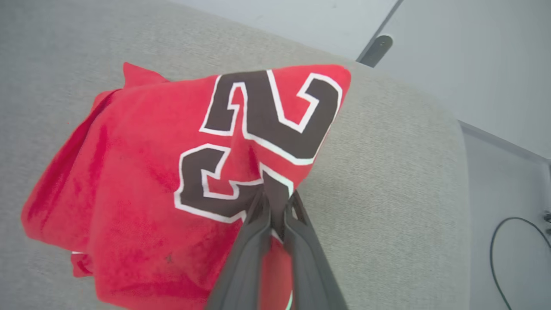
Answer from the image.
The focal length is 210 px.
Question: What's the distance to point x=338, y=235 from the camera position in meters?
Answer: The range from the camera to point x=338, y=235 is 0.229 meters.

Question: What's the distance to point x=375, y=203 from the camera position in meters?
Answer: The range from the camera to point x=375, y=203 is 0.251 meters.

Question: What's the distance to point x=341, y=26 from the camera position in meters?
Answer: The range from the camera to point x=341, y=26 is 0.456 meters.

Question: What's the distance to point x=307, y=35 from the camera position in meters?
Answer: The range from the camera to point x=307, y=35 is 0.491 meters.

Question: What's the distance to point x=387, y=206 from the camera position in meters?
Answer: The range from the camera to point x=387, y=206 is 0.253 meters.

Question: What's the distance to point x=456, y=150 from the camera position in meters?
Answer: The range from the camera to point x=456, y=150 is 0.315 meters.

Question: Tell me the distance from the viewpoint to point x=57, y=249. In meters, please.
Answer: The distance between the lens and point x=57, y=249 is 0.180 meters.

